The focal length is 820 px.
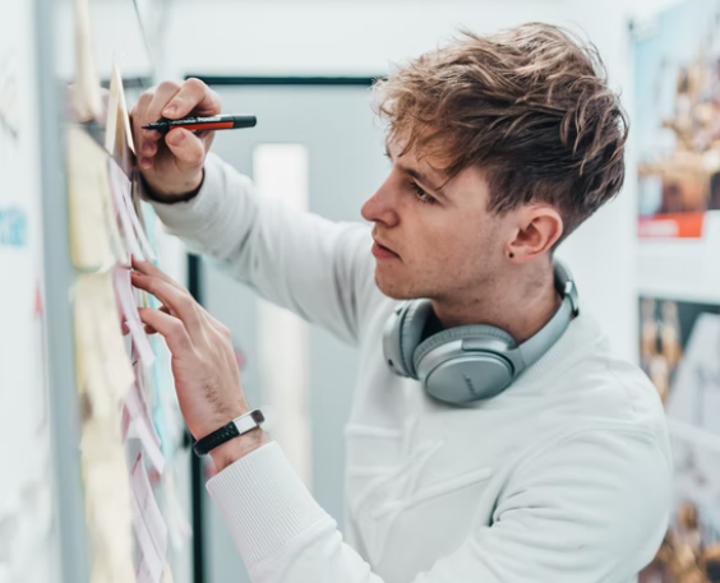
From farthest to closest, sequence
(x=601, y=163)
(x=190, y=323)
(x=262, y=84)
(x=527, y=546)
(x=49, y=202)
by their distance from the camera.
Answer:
1. (x=262, y=84)
2. (x=601, y=163)
3. (x=527, y=546)
4. (x=190, y=323)
5. (x=49, y=202)

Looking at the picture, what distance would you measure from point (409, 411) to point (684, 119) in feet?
4.67

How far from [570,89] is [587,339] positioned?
30 cm

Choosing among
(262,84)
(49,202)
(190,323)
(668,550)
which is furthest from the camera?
(262,84)

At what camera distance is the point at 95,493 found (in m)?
0.44

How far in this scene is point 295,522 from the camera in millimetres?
755

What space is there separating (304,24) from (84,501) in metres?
2.50

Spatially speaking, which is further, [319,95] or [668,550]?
[319,95]

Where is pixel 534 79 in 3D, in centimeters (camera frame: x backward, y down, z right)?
(-92, -24, 20)

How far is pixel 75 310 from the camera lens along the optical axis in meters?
0.40

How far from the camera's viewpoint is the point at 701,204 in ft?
6.64

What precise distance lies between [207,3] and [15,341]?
80.3 inches

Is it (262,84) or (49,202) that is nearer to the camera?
(49,202)

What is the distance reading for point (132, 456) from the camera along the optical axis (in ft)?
1.83

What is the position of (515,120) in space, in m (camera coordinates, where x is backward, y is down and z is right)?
(-0.91, -0.19, 0.17)

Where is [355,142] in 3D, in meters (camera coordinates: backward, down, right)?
(-2.81, -0.52, -0.02)

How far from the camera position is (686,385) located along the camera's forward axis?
2102mm

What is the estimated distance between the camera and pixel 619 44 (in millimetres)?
2489

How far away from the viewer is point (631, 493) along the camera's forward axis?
86 centimetres

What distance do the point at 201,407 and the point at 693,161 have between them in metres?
1.72

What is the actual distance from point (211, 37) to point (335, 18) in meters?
0.42

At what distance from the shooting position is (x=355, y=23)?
108 inches

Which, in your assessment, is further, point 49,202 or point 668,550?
point 668,550
